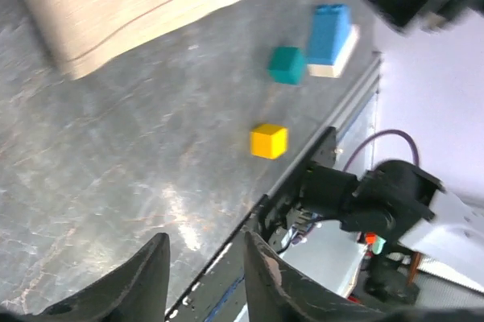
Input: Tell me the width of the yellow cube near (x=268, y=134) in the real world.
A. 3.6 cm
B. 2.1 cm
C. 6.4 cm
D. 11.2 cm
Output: A.
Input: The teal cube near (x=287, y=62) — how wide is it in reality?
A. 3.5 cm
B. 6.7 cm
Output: A.
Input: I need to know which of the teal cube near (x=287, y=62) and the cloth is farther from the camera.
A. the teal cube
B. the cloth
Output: A.
